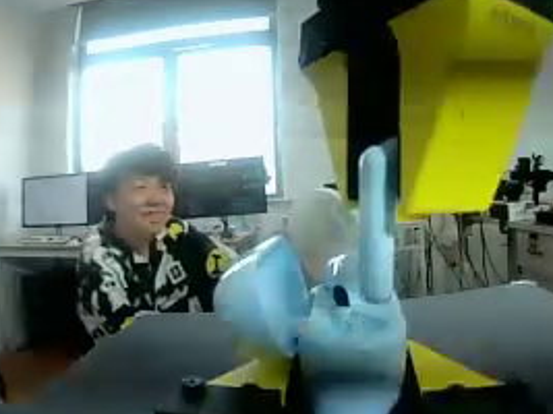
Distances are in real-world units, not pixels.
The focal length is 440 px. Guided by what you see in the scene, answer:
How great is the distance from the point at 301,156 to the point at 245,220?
613 millimetres

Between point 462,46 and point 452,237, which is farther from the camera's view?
point 452,237

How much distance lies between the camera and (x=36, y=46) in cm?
284.3

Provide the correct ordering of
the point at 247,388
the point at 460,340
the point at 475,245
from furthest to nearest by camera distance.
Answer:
the point at 475,245 → the point at 460,340 → the point at 247,388

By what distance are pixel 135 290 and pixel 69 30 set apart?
2.679 metres

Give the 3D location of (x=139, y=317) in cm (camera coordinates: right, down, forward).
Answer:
(-24.0, 19.1, 71.4)

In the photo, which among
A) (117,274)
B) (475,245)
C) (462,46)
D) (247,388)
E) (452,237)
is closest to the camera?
(462,46)

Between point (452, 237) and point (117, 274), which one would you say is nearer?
point (117, 274)

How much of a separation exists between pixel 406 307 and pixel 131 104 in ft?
9.177

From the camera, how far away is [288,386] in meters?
0.090

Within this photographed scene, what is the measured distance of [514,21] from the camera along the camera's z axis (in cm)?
5.6

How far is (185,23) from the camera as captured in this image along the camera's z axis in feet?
9.326

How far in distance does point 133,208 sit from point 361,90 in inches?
41.86

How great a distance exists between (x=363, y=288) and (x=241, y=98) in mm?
2906

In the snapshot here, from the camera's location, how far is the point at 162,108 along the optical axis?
2.950 meters

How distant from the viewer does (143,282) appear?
43.56 inches

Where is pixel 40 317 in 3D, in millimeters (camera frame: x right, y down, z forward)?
(-1642, 761, 2614)

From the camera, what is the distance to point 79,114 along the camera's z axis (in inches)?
118.37

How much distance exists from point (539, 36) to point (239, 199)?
2.342m

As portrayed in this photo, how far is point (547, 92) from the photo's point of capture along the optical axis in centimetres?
243.0

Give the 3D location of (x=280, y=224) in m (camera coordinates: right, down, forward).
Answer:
(0.023, 0.104, 2.575)

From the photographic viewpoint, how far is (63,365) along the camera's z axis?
2214 mm

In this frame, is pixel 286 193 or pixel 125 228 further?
pixel 286 193
